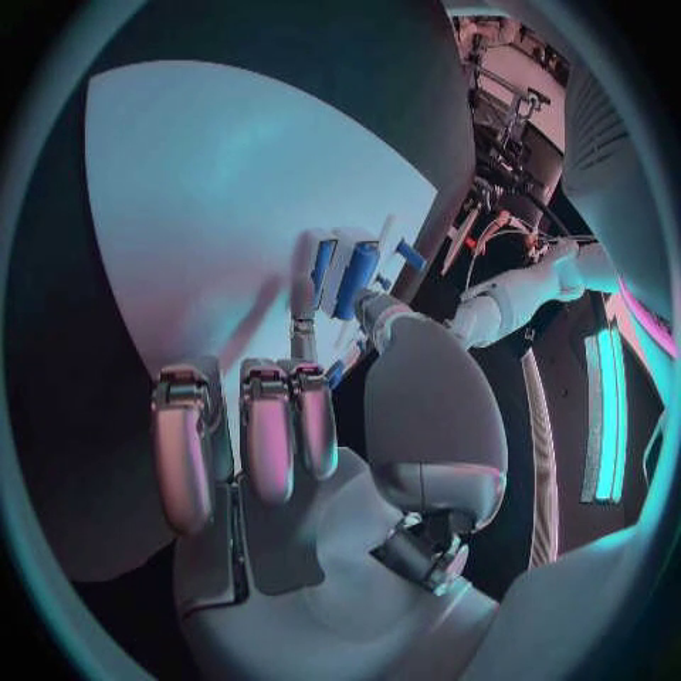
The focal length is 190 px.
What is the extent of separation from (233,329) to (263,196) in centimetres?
7.1

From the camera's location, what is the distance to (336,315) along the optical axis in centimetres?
17.9

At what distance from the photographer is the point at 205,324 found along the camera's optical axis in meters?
0.10

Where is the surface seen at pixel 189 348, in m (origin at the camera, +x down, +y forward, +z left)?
(0.004, 0.095, 0.088)

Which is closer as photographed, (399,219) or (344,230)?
(344,230)

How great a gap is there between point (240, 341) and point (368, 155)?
14.5cm

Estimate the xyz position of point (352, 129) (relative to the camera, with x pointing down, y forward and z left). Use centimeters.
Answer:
(-10.8, 9.3, -1.1)

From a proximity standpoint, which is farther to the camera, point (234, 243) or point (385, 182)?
point (385, 182)

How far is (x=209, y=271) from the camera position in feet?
0.27

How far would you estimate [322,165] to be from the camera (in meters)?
0.10

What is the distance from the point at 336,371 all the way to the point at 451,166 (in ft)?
1.24

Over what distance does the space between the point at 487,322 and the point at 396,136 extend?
1.218 feet

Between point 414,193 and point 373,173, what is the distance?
0.360 feet

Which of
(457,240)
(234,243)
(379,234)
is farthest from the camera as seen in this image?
(457,240)

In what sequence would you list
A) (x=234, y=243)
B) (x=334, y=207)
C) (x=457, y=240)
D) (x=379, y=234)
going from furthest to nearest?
(x=457, y=240), (x=379, y=234), (x=334, y=207), (x=234, y=243)

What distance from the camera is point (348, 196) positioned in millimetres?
129

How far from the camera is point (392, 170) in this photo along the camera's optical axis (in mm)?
147

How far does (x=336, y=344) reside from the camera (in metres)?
0.30

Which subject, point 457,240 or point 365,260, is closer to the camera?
point 365,260

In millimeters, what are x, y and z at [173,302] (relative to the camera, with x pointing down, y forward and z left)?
(-15, 74, 81)

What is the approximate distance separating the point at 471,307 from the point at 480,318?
1.08 inches

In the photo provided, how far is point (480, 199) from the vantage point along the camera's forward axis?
3.381 ft

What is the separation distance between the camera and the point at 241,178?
69mm
